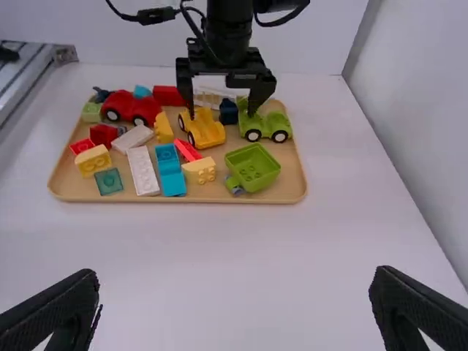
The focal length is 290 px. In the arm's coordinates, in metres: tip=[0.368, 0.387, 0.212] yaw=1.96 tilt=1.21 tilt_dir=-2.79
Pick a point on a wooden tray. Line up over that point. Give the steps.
Wooden tray: at (241, 199)
Where the gripper would land: below the image
Offset right in the image ≈ 0.030 m
Offset up in the image ≈ 0.224 m
Image right, in the arm's axes = (cos(yaw), sin(yaw)) = (cos(1.96), sin(1.96)) = (-0.379, 0.925)
Image up, in the arm's axes = (-sin(yaw), cos(yaw)) = (-0.925, -0.379)
Move = offset right × image right + offset up × image up = 0.030 × (-0.379, 0.925) + 0.224 × (-0.925, -0.379) = (-0.219, -0.057) m
New position = tip + move = (0.368, 0.387) + (-0.219, -0.057) = (0.149, 0.330) m
Distance to move = √((-0.219)² + (-0.057)²) = 0.226 m
Already lined up (within 0.02 m)? 0.226 ≥ 0.02, so no
